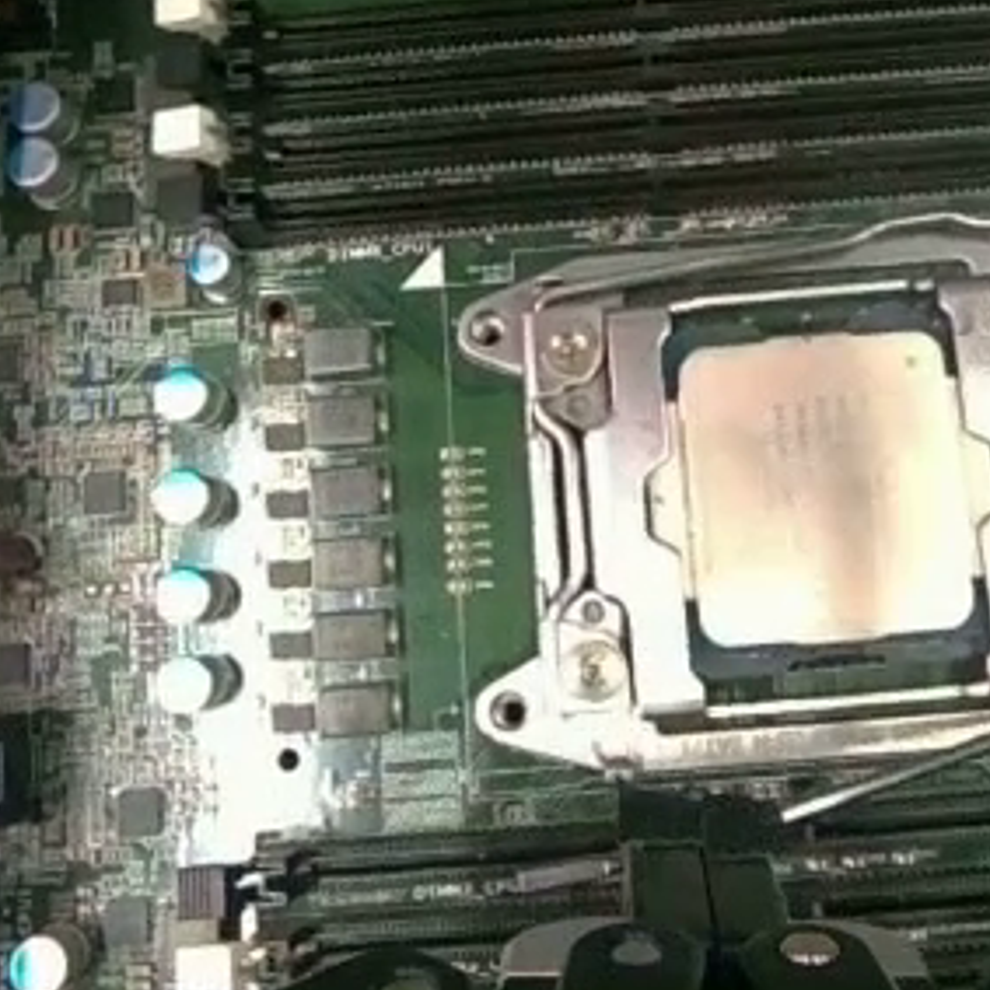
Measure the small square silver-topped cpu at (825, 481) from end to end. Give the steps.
True size ≈ 4.3 cm
Edges: (813, 339), (839, 642)
Apparent size = √((839 − 813)² + (642 − 339)²) = 304 px
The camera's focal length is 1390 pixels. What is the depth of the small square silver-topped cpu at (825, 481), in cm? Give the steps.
Depth = focal length × true size / apparent size = 1390 × 4.3 / 304 = 19.7 cm
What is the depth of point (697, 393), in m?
0.202
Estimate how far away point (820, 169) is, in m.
0.214
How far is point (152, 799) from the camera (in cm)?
19.9
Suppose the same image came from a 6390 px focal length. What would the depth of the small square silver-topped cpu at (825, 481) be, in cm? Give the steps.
Depth = focal length × true size / apparent size = 6390 × 4.3 / 304 = 90.4 cm
